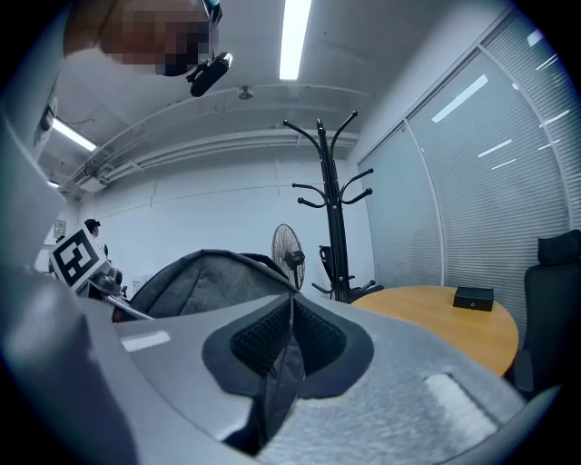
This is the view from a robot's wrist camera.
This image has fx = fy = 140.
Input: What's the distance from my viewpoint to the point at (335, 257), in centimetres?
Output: Approximately 45.2 centimetres.
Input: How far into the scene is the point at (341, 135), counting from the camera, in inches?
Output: That's 69.5 inches.
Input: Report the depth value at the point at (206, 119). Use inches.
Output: 66.9 inches, roughly.
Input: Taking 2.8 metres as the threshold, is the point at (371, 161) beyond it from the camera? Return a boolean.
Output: False
